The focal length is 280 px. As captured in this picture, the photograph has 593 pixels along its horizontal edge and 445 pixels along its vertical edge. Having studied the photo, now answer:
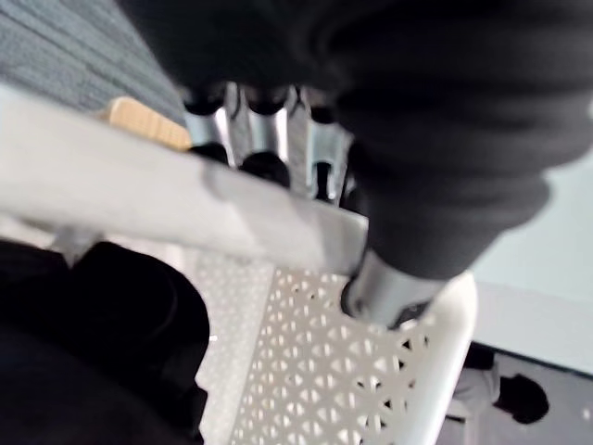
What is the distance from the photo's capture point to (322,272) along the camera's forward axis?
0.076 metres

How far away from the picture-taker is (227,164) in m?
0.116

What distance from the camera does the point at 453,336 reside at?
123 mm

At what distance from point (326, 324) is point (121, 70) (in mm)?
752

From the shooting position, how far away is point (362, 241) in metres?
0.073

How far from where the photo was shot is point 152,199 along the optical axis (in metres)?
0.048

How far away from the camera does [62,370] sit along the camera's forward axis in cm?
10.8

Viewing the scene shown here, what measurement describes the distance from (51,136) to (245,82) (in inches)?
1.73

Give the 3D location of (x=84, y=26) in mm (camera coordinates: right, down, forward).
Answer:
(-445, -410, 566)

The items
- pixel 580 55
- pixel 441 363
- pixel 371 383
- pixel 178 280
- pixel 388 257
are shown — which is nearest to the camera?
pixel 580 55

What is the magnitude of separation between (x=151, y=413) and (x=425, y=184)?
144mm

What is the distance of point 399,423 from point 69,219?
0.156 meters

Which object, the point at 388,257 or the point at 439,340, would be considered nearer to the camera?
the point at 388,257

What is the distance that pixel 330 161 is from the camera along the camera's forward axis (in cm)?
11.3

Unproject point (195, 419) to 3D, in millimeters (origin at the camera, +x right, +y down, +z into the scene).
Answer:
(-53, 93, 136)

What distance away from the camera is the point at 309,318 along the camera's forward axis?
19.4 centimetres

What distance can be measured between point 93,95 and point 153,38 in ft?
2.348

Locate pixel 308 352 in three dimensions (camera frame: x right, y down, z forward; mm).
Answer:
(3, 84, 189)

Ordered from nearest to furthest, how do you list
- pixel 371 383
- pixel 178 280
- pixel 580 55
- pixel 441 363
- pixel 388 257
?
pixel 580 55
pixel 388 257
pixel 441 363
pixel 371 383
pixel 178 280

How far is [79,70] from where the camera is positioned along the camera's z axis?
570 millimetres

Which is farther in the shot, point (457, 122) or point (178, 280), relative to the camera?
point (178, 280)

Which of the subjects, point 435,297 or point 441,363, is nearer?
point 435,297

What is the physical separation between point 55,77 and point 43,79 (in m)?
0.022
